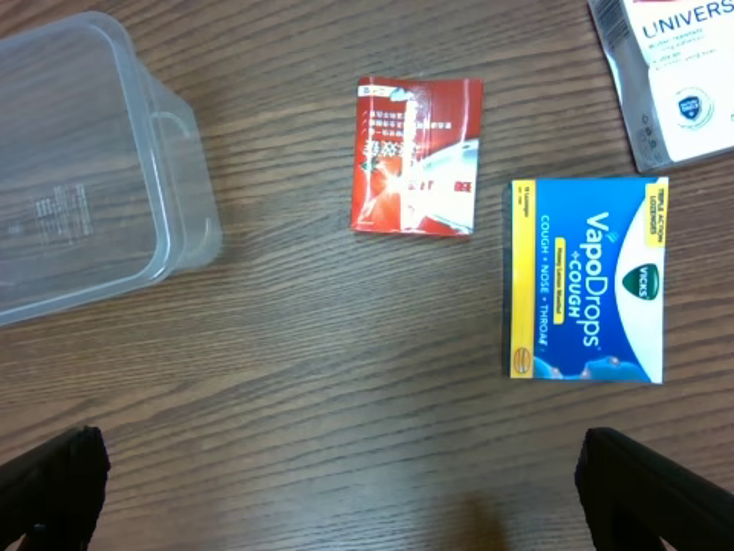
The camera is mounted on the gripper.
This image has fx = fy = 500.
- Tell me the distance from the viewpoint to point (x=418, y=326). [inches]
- Depth: 12.5 inches.
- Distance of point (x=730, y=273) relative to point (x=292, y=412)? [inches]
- Looks like 10.9 inches.
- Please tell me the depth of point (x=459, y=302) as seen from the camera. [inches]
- Somewhere near 12.4 inches.
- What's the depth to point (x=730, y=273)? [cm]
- 30.1 centimetres, roughly.
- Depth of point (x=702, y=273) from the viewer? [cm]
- Its depth is about 30.2 centimetres.
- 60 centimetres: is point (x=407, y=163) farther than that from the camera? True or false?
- false
